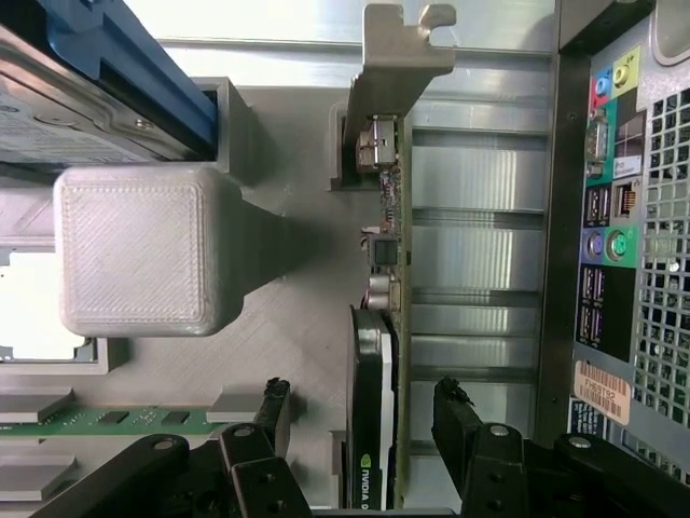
Of the gpu at (374, 366) and the grey tray post at (135, 248), the one sitting further away is the gpu.
When pixel (648, 331) and pixel (318, 57) are compared by distance to the camera, the closer is pixel (648, 331).
The depth at pixel (677, 332) is 141 millimeters.
From where the picture was taken, pixel (576, 405) is about 202 millimeters away.
Comparing pixel (432, 136) and pixel (352, 85), the smaller distance from the camera belongs to pixel (352, 85).
Taking depth into account, the grey tray post at (135, 248) and the gpu at (374, 366) are 87 millimeters apart.
